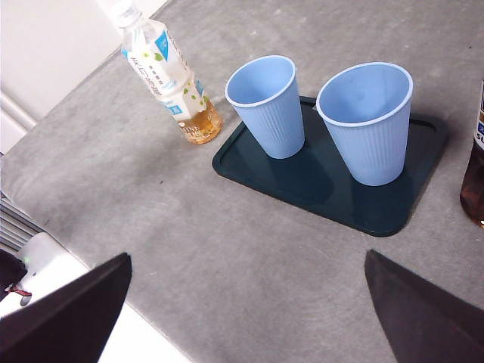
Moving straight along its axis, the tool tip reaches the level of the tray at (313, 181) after 27.4 cm.
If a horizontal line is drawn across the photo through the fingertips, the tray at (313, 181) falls above it.
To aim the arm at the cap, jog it 13.7 cm left and 10.8 cm up.
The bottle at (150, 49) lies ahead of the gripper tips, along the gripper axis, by 32.6 cm.
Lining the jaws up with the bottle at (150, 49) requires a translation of 11.5 cm left and 7.0 cm up.
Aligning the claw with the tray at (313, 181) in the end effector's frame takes 7.8 cm right and 7.6 cm down.
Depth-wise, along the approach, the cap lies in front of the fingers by 31.9 cm.
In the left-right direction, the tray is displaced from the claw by 7.8 cm right.
